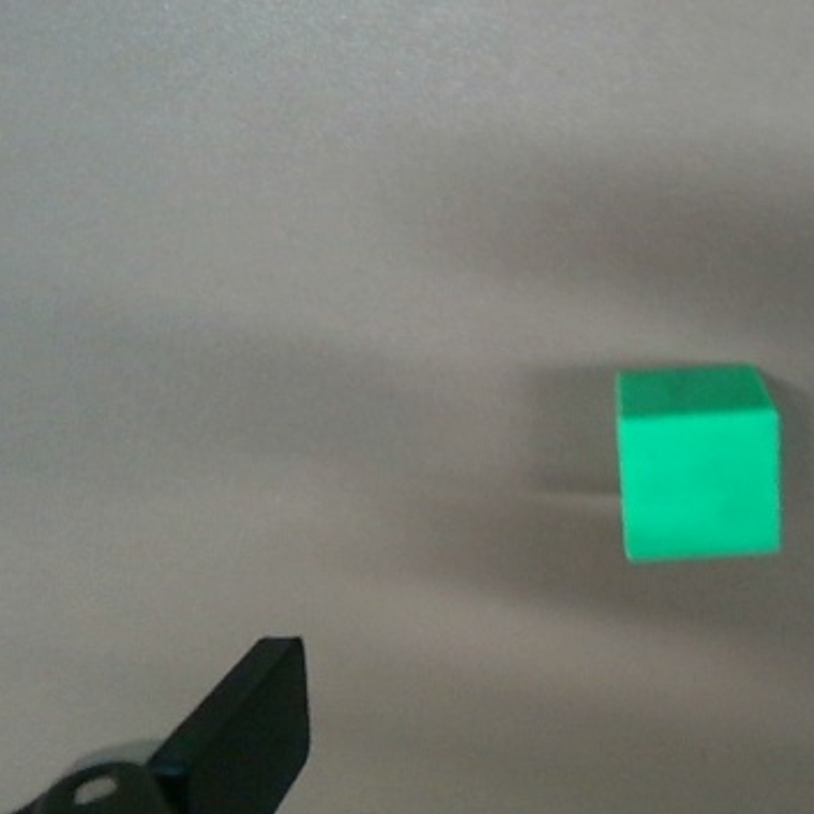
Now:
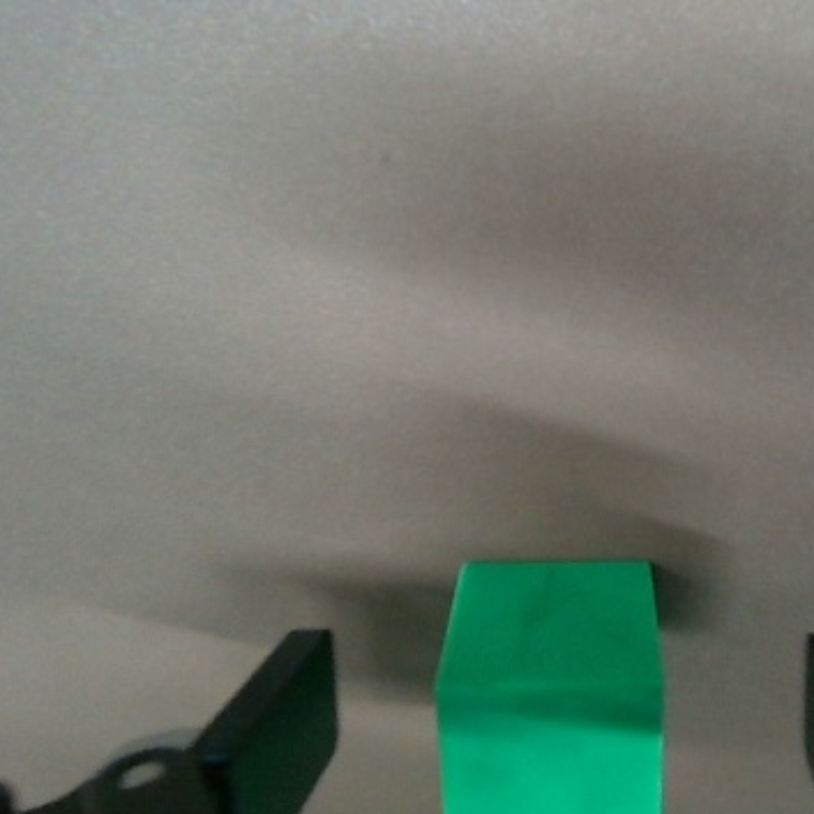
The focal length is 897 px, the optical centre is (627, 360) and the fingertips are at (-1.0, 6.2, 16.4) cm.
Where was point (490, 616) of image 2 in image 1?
[643, 395]
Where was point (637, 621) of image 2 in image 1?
[752, 387]
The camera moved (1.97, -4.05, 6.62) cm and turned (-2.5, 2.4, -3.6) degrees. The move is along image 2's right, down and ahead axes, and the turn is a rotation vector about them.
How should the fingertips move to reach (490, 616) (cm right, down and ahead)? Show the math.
In image 1: (643, 395)
Lens distortion: small
Corrected for the turn = (643, 395) rotated by (2.5, -2.4, 3.6) degrees = (604, 356)
Disparity in y = 356 - 616 = -260 px
Pixels from centre = 356 - 360 = -4 px
Depth = (focal length × move down - pixels from centre × move ahead) / disparity = (897 × (-4.05) - (-4) × 6.62) / (-260) = (-3632.85 - (-26.48)) / (-260) = -3606.37 / (-260) = 13.9 cm
Right of the camera = (x - centre x) × depth / focal length = (490 - 627) × 13.9 / 897 = -2.1 cm
Down from the camera = (y - centre y) × depth / focal length = (616 - 360) × 13.9 / 897 = 4.0 cm
From the fingertips = (right, down, depth) - fingertips = (-2.1, 4.0, 13.9) - (-1.0, 6.2, 16.4) = (-1.1, -2.2, -2.5) cm
Would closing now pinch that exact spot? no
